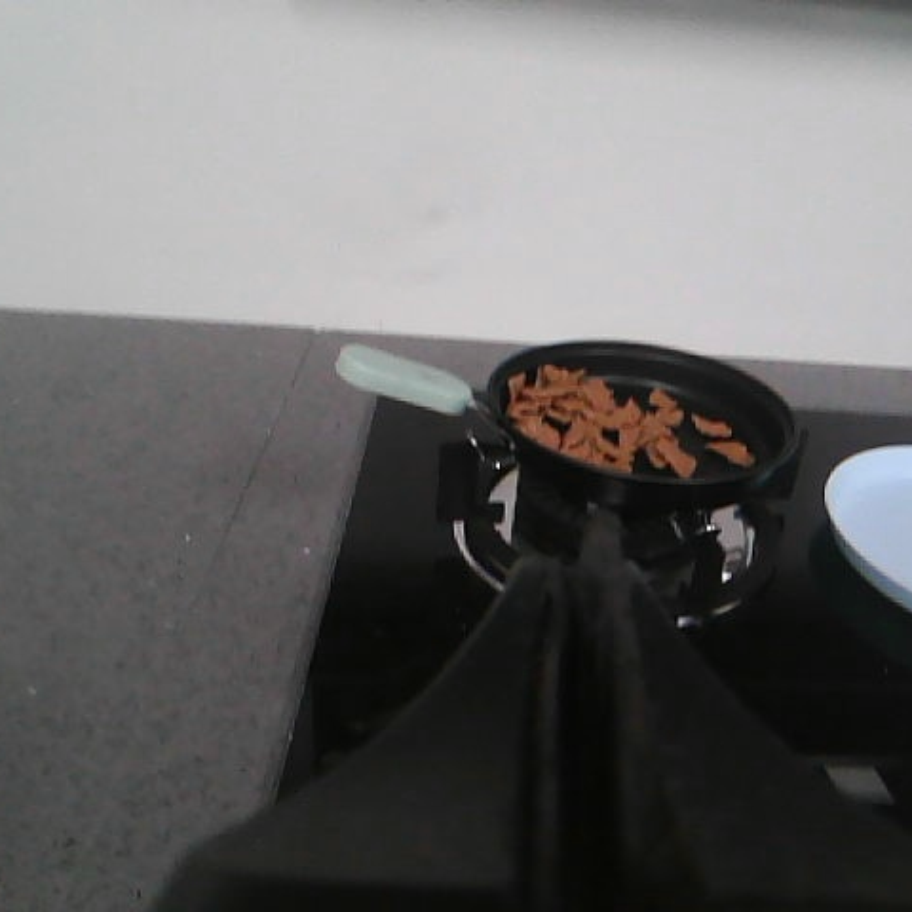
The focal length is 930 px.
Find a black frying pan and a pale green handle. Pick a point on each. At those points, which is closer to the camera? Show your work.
Black frying pan: at (707, 388), depth ~ 54.4 cm
Pale green handle: at (379, 371), depth ~ 42.0 cm
Depths: 42.0 < 54.4
Answer: pale green handle
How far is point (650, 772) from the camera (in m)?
0.07
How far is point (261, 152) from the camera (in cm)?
67.7
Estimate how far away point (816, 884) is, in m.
0.05
